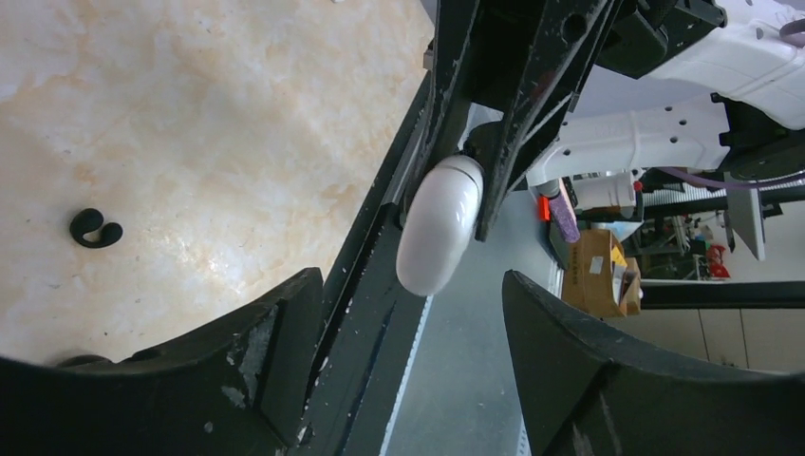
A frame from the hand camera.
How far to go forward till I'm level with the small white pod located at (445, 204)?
About 1.4 centimetres
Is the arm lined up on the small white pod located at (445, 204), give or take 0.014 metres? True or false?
False
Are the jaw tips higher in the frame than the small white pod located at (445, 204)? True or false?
False
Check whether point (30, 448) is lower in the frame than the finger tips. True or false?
True
